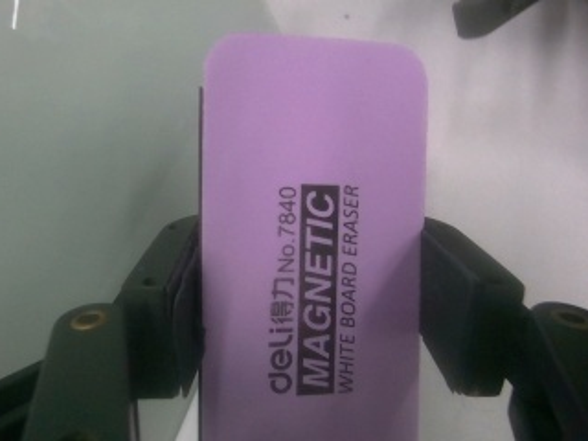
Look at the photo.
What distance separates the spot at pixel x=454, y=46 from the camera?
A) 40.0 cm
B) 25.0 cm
B
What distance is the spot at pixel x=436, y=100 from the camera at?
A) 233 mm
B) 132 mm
A
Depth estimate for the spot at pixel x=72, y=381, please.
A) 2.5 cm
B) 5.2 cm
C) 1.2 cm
B
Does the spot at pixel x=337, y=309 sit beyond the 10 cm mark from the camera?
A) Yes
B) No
B
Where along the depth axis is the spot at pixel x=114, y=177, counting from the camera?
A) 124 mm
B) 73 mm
A
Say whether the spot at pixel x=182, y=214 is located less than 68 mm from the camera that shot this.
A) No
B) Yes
A
